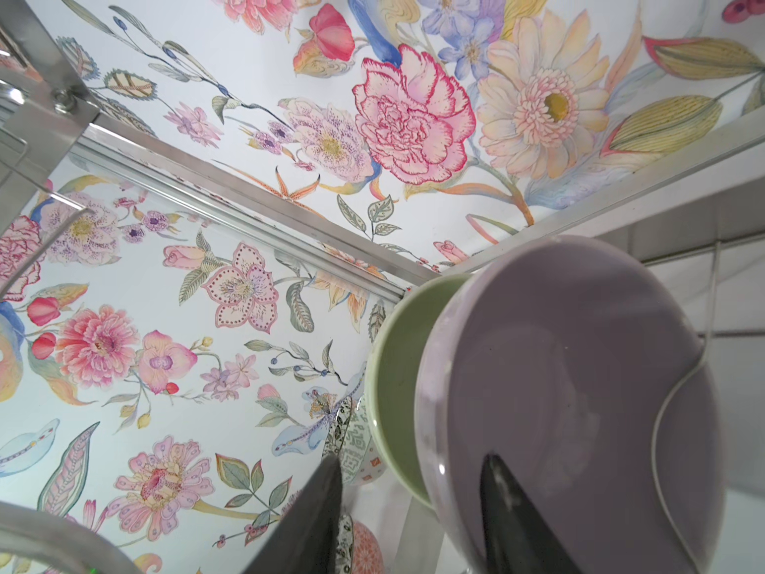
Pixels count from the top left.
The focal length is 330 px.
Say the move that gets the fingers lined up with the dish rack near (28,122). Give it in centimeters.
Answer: 20.0 centimetres left; 7.9 centimetres up
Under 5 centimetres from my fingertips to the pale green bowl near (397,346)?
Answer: No
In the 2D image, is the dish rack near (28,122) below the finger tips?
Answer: No
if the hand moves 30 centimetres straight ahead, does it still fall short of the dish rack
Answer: No
